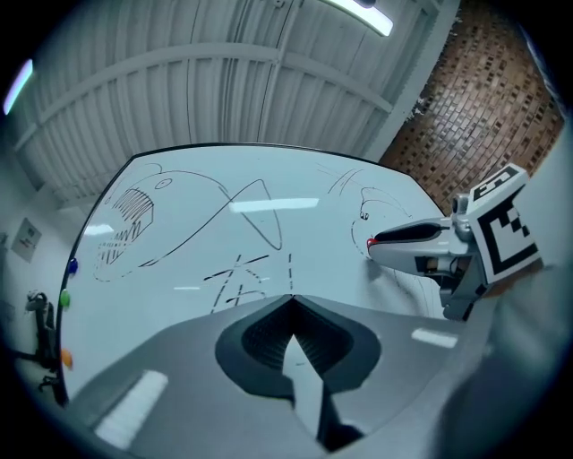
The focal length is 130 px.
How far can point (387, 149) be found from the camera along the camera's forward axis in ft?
3.88

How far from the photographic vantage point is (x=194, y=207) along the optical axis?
18.7cm

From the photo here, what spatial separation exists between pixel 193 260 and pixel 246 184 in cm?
16.0

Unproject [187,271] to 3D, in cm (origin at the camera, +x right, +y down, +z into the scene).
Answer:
(-11.9, 4.9, 13.4)

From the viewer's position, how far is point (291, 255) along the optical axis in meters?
0.17

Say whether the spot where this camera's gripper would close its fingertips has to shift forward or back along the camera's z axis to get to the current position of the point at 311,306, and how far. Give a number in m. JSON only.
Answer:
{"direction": "back", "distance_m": 0.022}

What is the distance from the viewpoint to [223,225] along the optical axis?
0.18 metres

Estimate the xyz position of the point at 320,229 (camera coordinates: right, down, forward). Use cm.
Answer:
(5.0, 0.0, 21.1)

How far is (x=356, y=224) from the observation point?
0.769ft

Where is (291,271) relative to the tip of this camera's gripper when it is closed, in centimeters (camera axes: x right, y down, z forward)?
(-0.5, -0.2, 5.2)

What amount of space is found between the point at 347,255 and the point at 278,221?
11.5 centimetres

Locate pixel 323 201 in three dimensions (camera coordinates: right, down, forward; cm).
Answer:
(6.7, -5.4, 25.4)

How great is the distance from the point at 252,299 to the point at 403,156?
5.593ft

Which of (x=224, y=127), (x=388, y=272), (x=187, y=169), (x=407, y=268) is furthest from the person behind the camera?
(x=224, y=127)

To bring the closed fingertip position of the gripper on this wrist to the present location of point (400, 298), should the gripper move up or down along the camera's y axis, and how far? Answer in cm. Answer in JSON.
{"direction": "down", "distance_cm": 5.5}

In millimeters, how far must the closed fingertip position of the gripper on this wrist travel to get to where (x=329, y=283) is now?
68

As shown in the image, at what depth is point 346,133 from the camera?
54.95 inches

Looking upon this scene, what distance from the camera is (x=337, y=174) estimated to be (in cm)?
33.3

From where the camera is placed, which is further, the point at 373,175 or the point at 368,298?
the point at 373,175

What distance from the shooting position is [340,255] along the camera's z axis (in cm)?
18.9

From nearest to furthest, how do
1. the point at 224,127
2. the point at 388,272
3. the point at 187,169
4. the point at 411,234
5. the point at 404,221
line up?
the point at 411,234 → the point at 388,272 → the point at 187,169 → the point at 404,221 → the point at 224,127

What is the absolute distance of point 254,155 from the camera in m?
0.31

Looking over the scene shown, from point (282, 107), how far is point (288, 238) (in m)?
1.53

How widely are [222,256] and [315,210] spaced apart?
0.17 m

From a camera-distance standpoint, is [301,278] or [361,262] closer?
[301,278]

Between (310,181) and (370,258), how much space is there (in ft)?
0.64
